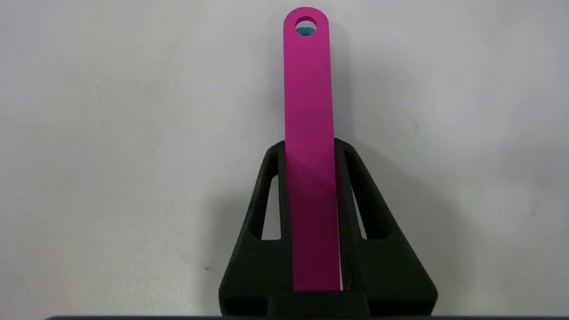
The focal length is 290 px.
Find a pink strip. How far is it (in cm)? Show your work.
Location: (309, 119)
Opposite edges: (286, 150), (334, 148)
Size in pixels = √((334 - 286)² + (150 - 148)²) = 48 px
Actual size ≈ 1.9 cm
Depth = focal length · actual size / size in pixels = 290 · 1.9 / 48 = 11.5 cm
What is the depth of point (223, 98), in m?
0.13
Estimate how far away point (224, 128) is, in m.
0.13
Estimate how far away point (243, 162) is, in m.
0.12
